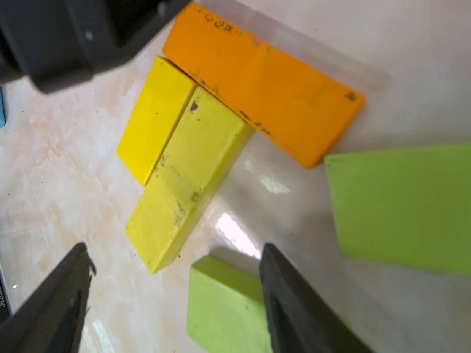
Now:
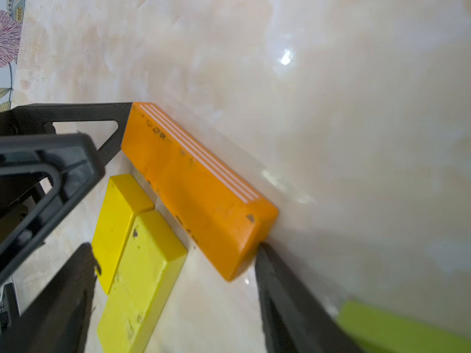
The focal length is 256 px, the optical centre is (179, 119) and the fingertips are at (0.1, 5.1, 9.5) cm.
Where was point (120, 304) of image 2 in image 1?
[165, 191]
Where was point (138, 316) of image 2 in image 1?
[194, 193]
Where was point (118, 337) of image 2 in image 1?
[160, 226]
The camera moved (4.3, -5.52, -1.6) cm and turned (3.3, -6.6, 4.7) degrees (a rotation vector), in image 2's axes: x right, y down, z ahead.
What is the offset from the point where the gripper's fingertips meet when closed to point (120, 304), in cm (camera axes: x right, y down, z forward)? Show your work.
Match in image 1: (165, 191)
Lens distortion: small
Corrected for the turn = (165, 191) rotated by (-3.3, 6.6, -4.7) degrees = (201, 207)
Parallax in y = 207 − 304 = -97 px
Pixels from centre = 207 − 119 = 88 px
Depth = (focal length × move down − pixels from centre × move ahead) / parallax = (256 × (-5.52) − 88 × (-1.6)) / (-97) = (-1413.12 − (-140.8)) / (-97) = -1272.32 / (-97) = 13.1 cm
Right of the camera ≈ -3.0 cm
Down from the camera ≈ 8.9 cm
From the fingertips = (right, down, depth) − fingertips = (-3.0, 8.9, 13.1) − (0.1, 5.1, 9.5) = (-3.1, 3.8, 3.6) cm
Between the fingers? no
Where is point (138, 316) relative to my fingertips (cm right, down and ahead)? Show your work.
Match in image 1: (194, 193)
Lens distortion: small
Corrected for the turn = (194, 193) rotated by (-3.3, 6.6, -4.7) degrees = (231, 208)
Parallax in y = 208 − 316 = -108 px
Pixels from centre = 208 − 119 = 89 px
Depth = (focal length × move down − pixels from centre × move ahead) / parallax = (256 × (-5.52) − 89 × (-1.6)) / (-108) = (-1413.12 − (-142.4)) / (-108) = -1270.72 / (-108) = 11.8 cm
Right of the camera ≈ -1.9 cm
Down from the camera ≈ 8.5 cm
From the fingertips = (right, down, depth) − fingertips = (-1.9, 8.5, 11.8) − (0.1, 5.1, 9.5) = (-2.0, 3.4, 2.3) cm
Between the fingers? no
